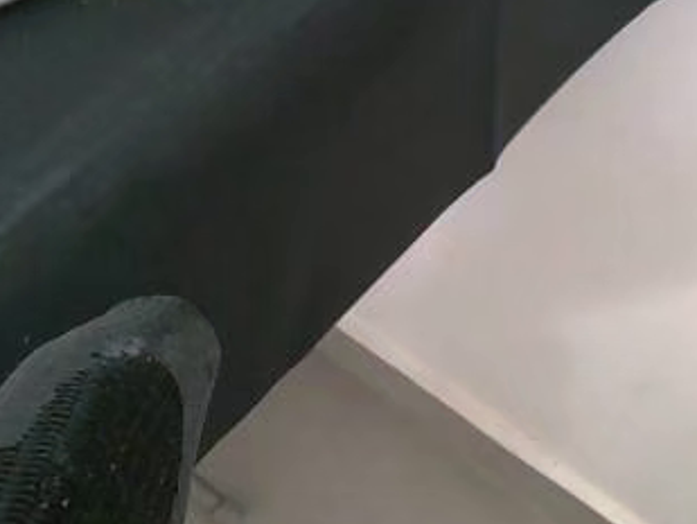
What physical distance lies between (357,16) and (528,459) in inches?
30.70

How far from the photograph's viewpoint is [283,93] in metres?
0.225

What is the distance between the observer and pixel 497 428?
0.961m

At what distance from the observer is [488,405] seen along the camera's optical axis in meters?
0.997

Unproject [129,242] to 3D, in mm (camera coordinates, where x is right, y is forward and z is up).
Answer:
(-46, 200, 4)

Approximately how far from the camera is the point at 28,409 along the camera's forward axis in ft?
0.251

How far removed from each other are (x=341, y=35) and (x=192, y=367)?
0.158m

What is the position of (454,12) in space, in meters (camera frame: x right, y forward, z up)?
(0.033, 0.277, 0.076)

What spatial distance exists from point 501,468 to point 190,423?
34.49 inches

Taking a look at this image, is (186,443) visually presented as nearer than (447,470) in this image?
Yes

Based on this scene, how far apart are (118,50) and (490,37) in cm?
13.2

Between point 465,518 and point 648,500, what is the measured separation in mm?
209

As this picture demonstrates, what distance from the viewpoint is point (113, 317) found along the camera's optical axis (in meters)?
0.098

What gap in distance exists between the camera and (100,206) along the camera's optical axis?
19.4 cm

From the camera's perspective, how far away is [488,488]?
0.922 m

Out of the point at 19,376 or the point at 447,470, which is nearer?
the point at 19,376

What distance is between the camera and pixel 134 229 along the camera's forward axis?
0.201 metres

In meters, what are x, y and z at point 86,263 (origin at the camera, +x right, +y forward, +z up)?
(-0.053, 0.193, 0.000)

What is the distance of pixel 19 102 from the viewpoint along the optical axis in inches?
8.16

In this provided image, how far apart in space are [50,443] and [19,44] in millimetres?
169
